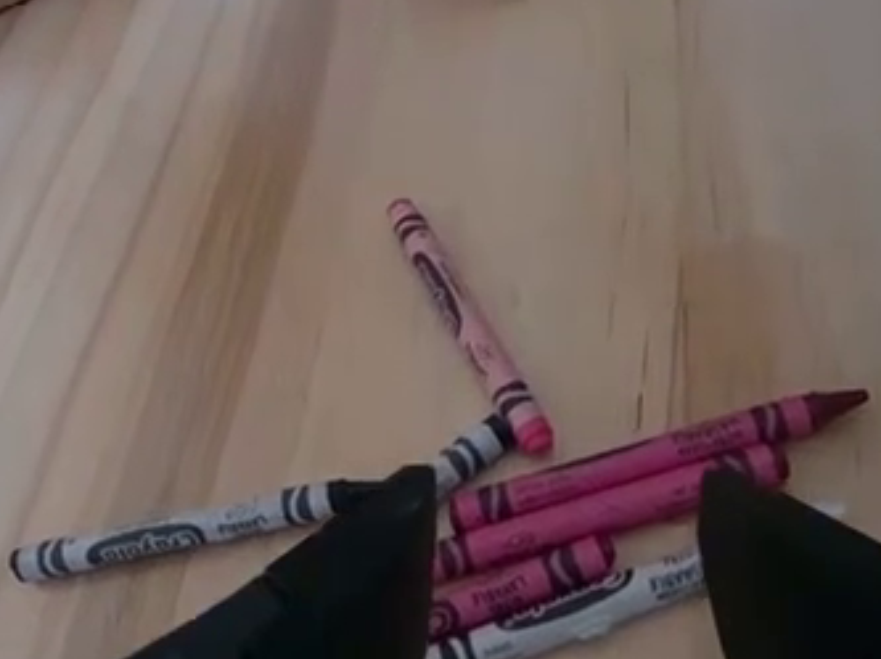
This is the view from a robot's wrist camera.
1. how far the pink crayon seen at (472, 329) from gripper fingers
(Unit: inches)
That's about 4.1 inches.
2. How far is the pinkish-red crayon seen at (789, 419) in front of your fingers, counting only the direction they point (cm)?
The pinkish-red crayon seen at (789, 419) is 6.8 centimetres ahead.
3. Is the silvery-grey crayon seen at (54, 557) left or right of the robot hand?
Going by the photo, left.
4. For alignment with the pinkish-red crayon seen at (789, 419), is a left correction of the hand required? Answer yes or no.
no
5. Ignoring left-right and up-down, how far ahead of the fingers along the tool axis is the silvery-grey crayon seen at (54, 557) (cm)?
About 7.3 centimetres.
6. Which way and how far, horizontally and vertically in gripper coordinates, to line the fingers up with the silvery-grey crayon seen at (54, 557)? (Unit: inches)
In the gripper's frame, pointing the fingers straight at the silvery-grey crayon seen at (54, 557) calls for a shift of 4.5 inches left and 2.1 inches down.
